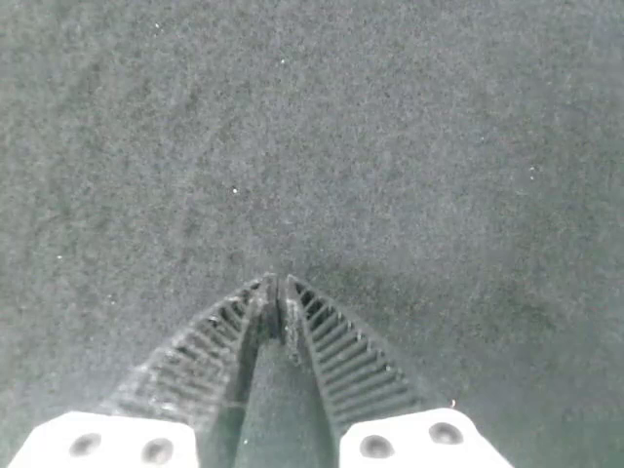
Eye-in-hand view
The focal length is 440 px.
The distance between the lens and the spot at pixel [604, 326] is 16.0 cm.
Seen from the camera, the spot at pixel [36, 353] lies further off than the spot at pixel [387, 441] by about 6.1 cm.
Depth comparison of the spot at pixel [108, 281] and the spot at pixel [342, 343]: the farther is the spot at pixel [108, 281].
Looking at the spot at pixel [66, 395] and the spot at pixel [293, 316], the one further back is the spot at pixel [66, 395].
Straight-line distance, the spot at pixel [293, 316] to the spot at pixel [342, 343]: 1.9 cm.
